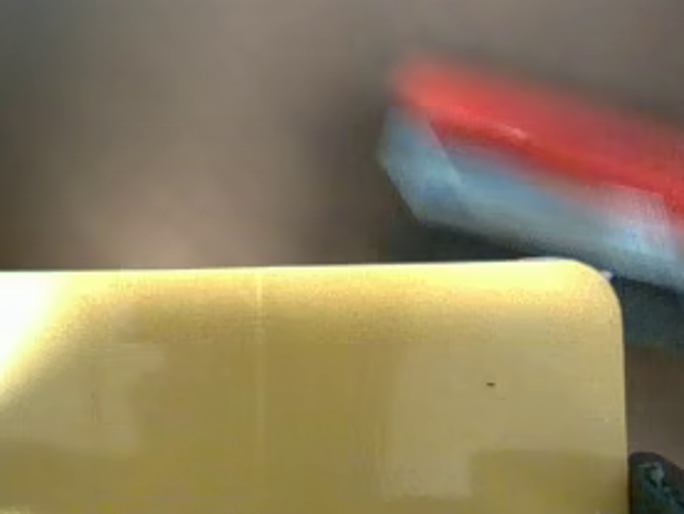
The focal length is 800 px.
Give me the depth of the spot at pixel 304,473. Give it in centimeters.
~8.9 centimetres
i need the depth for the spot at pixel 386,406
Give it in centimeters.
~9.0 centimetres
Please give distance of the spot at pixel 129,411 from the spot at pixel 596,97. Give it in centimeters.
~15.3 centimetres
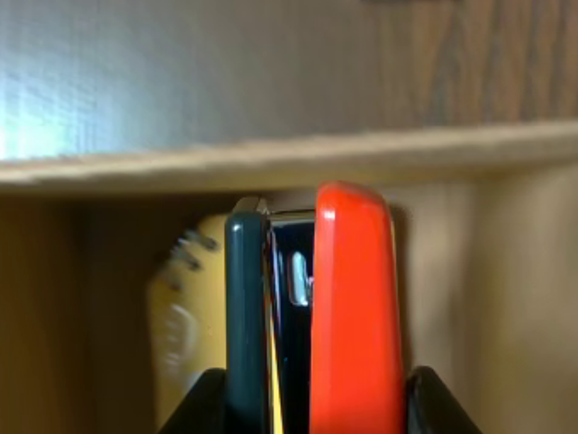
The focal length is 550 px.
Give me the depth of the spot at pixel 271,43. Give it in centimeters.
~19.3 centimetres
i need the depth for the spot at pixel 36,359
Give it in centimeters.
~15.3 centimetres
Please give distance of the spot at pixel 84,394 from the spot at pixel 56,38. Give it in centimeters.
~12.2 centimetres
